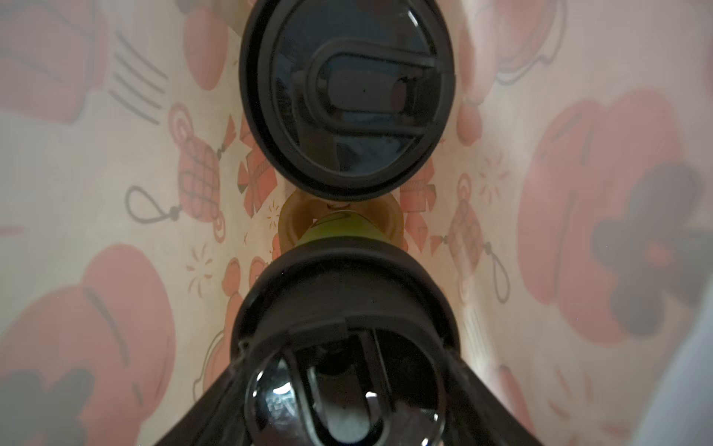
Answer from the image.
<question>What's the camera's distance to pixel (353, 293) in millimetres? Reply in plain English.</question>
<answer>I'd say 79mm.</answer>
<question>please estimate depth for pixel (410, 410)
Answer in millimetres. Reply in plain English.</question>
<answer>It's about 80mm away.</answer>
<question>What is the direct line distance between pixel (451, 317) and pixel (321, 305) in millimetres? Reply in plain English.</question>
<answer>Just about 50mm.</answer>
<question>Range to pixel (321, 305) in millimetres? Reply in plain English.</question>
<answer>Estimated at 77mm.</answer>
